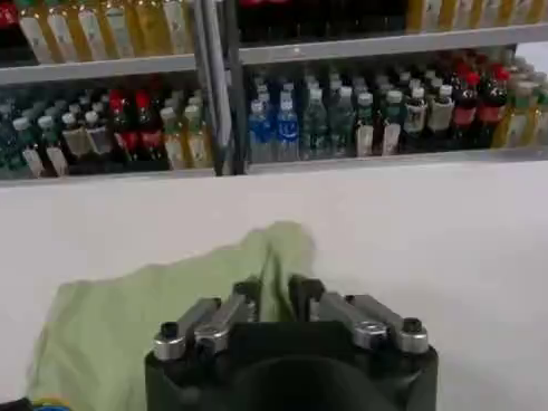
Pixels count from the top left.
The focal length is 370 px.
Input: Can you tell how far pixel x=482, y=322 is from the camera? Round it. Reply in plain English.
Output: Pixel x=482, y=322 lies at roughly 7in from the camera.
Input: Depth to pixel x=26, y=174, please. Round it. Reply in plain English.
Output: Looking through the camera, pixel x=26, y=174 is about 44in away.
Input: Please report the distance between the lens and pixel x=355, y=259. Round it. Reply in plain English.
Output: From where the picture was taken, pixel x=355, y=259 is about 9in away.
